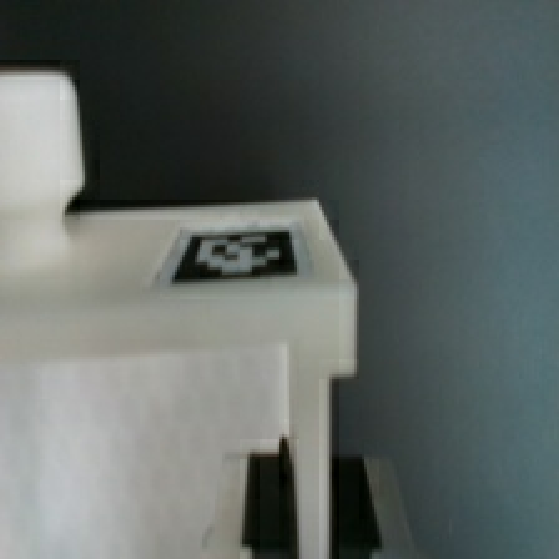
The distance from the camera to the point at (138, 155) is 10.9 centimeters.
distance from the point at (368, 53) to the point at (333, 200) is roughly 2.5 centimeters
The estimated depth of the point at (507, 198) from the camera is 12.0 centimeters.
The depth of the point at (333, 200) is 11.5 centimeters.
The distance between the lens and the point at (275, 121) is 11.0 centimeters.
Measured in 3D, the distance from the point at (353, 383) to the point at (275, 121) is 5.1 centimeters.
